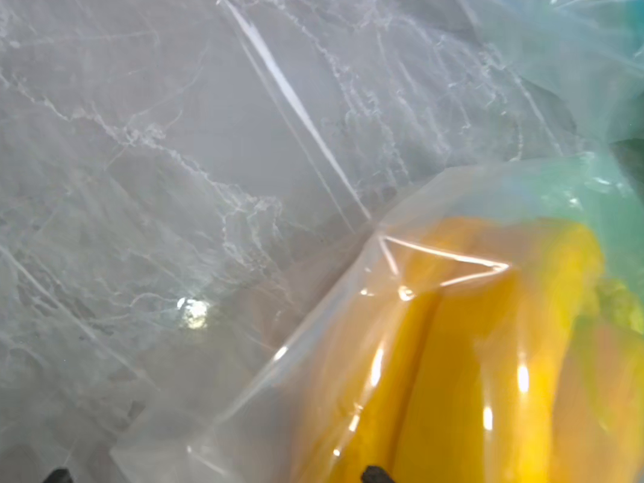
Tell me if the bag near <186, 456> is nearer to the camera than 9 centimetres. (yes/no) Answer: No
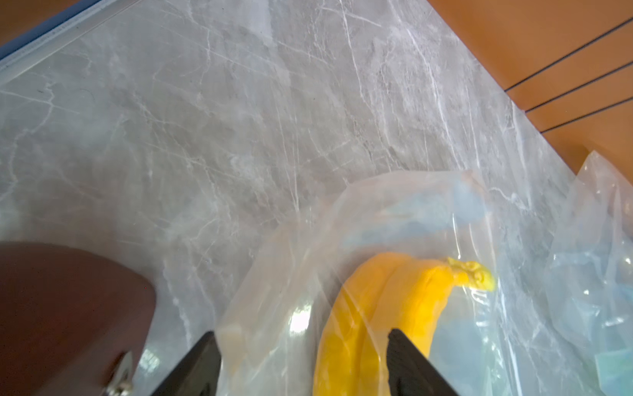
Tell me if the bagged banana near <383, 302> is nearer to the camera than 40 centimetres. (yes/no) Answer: Yes
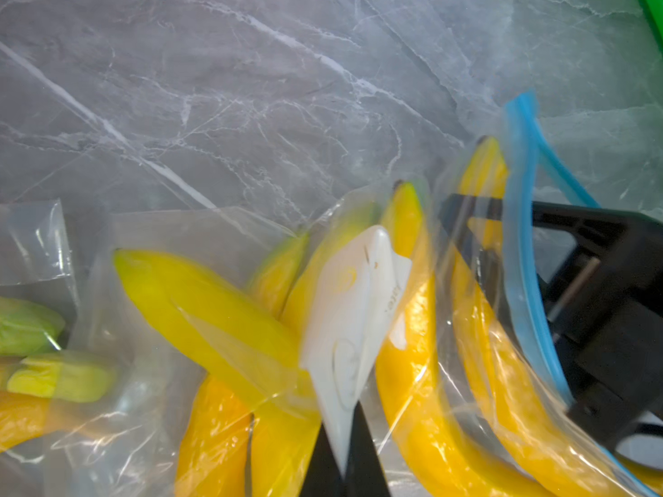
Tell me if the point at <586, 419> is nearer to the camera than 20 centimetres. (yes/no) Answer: Yes
